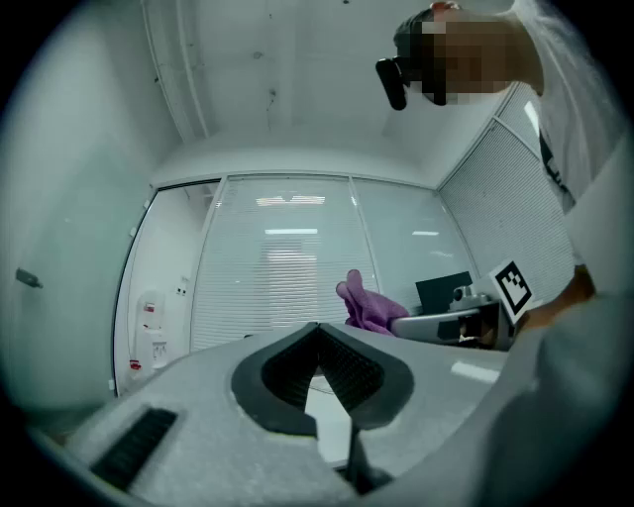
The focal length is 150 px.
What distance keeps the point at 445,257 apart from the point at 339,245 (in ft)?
3.553

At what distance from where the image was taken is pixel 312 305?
2.914 ft

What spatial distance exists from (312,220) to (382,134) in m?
2.294

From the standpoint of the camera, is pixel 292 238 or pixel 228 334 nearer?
pixel 228 334

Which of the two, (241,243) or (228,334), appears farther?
(241,243)

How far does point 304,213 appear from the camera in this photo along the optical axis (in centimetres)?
119.2

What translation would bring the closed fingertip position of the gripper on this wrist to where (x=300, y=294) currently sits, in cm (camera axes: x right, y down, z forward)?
(-11.0, 21.7, 79.8)

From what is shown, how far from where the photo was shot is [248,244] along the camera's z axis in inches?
39.90

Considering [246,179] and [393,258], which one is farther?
[246,179]

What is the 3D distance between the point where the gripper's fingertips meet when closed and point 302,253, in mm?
927

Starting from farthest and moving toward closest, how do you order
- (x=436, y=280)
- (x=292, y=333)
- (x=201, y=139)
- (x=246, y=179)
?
(x=201, y=139) > (x=246, y=179) > (x=436, y=280) > (x=292, y=333)

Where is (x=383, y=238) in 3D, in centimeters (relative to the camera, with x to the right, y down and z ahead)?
(55.3, -11.0, 117.5)

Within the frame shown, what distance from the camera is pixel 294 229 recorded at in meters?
1.112

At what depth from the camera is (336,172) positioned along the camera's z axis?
144.3 centimetres

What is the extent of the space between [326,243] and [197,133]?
2555 millimetres

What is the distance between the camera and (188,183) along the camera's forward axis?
3.984 feet

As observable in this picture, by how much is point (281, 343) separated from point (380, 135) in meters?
3.058

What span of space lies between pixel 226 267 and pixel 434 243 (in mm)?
1801

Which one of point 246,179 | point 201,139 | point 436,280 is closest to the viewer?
point 436,280

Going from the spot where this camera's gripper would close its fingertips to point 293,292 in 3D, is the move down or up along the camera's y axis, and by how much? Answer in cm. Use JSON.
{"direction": "down", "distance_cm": 20.6}

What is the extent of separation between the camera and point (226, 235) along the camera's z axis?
3.350 feet

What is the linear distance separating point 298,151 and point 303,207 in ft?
3.025

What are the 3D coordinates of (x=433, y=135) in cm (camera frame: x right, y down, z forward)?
(168.2, -168.6, 150.1)

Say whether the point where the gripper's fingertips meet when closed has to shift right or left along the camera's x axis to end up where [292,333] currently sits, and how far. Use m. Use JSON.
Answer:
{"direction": "left", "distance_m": 0.024}

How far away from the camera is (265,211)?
115.7cm

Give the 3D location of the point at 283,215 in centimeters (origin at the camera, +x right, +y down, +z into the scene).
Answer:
(-26.5, -28.8, 115.8)

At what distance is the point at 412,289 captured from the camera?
100.4cm
